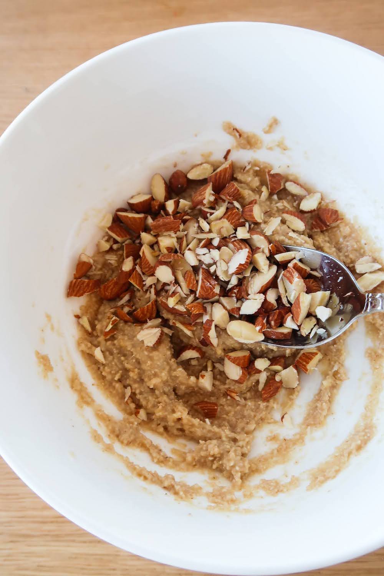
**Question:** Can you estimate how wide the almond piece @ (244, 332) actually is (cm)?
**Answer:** 1.0 centimetres

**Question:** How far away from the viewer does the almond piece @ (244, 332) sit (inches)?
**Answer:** 11.8 inches

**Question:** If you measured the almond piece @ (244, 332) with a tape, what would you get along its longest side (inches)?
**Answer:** 0.7 inches

